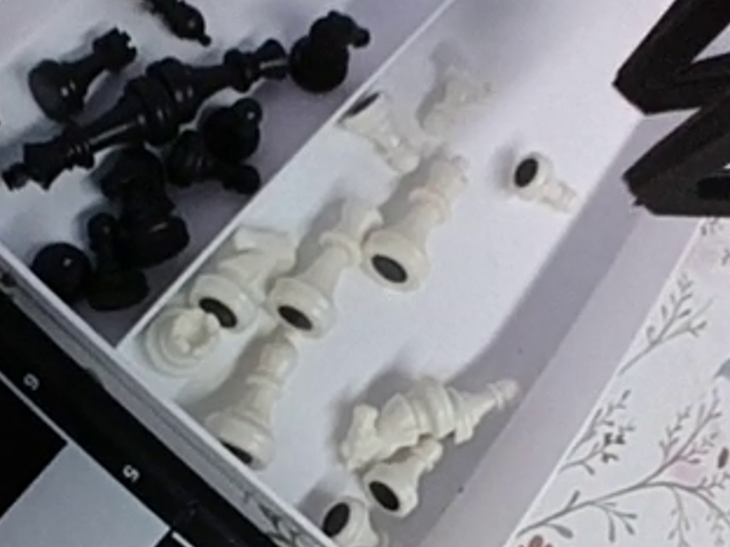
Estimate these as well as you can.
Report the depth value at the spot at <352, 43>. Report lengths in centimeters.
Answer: about 21.4 cm
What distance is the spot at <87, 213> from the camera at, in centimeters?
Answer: about 19.7 cm
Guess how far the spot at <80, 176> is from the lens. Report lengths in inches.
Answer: about 7.7 in
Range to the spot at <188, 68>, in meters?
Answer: about 0.203 m
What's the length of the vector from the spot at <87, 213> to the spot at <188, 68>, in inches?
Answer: about 1.8 in
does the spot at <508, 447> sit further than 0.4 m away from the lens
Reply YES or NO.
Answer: NO
